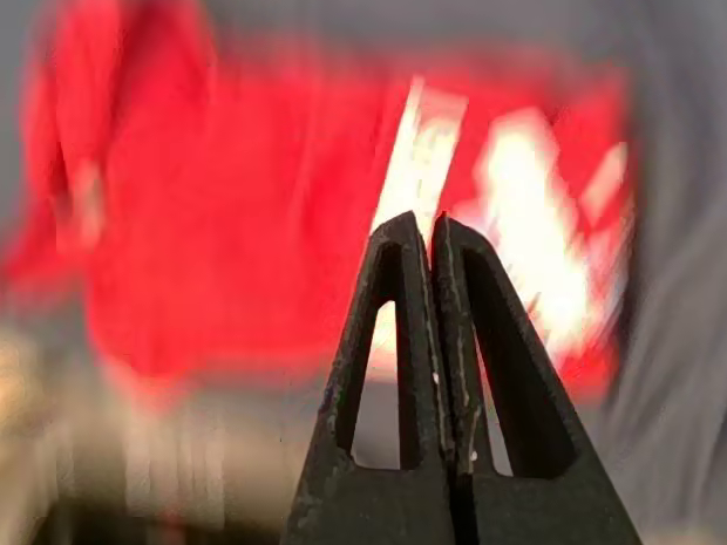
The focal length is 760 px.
the spot at pixel 444,151 observed depth	354 millimetres
distance camera to the spot at pixel 565,154	346 millimetres
depth reading for the spot at pixel 183,254	376 millimetres
